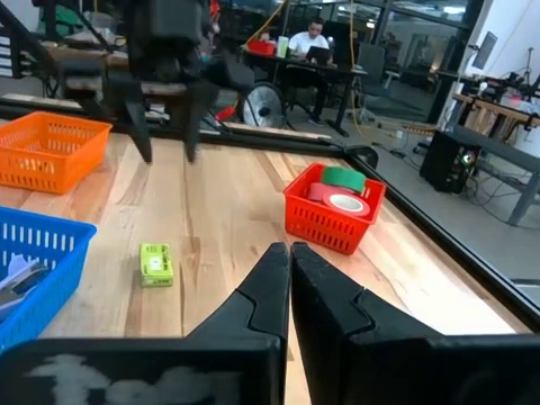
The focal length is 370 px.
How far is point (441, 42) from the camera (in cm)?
370.5
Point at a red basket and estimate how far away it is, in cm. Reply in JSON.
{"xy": [316, 224], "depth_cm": 46.0}
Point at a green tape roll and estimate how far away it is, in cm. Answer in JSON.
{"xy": [342, 178], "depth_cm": 52.6}
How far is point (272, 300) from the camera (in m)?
0.071
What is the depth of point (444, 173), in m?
3.176
